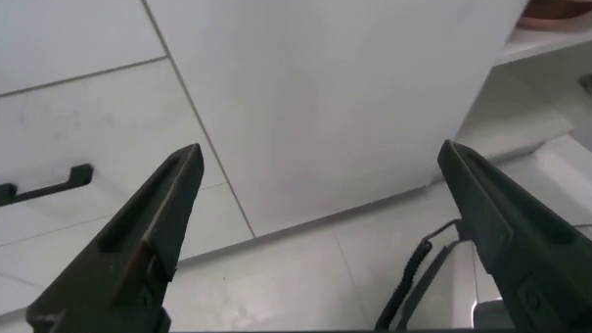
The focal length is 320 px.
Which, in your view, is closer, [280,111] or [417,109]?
[280,111]

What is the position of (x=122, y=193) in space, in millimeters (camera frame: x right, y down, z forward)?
(-215, 34, 400)

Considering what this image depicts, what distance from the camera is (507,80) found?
0.803m

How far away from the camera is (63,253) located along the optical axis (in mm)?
478

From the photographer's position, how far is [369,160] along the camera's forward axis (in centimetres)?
52.3

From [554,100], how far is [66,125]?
942 millimetres

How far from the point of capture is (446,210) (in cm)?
75.5

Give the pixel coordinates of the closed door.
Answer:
(329,85)

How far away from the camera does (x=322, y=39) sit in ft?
0.984

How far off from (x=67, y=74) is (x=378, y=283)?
0.639 meters

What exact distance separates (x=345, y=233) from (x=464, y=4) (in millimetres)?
527

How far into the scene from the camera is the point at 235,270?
706 mm

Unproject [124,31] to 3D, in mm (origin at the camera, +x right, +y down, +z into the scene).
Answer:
(-128, -100, 240)

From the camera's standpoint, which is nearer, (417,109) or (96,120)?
(96,120)

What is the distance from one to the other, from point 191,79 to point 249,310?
527mm

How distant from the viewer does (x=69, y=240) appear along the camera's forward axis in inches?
17.92

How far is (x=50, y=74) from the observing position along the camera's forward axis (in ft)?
0.821

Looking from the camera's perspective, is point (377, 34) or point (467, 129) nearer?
point (377, 34)
